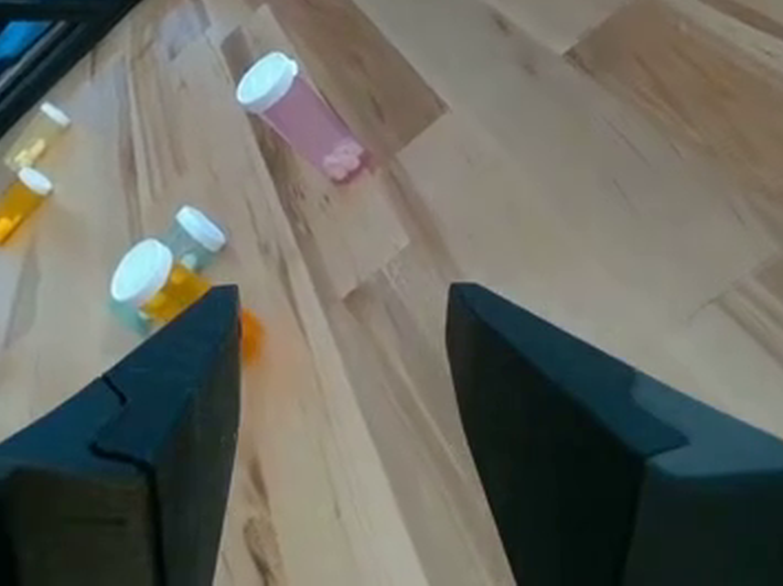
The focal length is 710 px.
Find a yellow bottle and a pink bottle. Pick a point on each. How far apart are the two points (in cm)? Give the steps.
Yellow bottle: pixel (31, 188), depth ≈ 54.6 cm
Pink bottle: pixel (276, 93), depth ≈ 28.5 cm
Difference in the image plane ≈ 19.6 cm
Depth difference = 54.6 - 28.5 = 26.1 cm
Distance = √(difference in the image plane² + depth difference²) = √(19.6² + 26.1²) = 32.6 cm
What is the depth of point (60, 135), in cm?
61.6
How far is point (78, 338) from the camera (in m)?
0.393
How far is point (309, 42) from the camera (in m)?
0.417
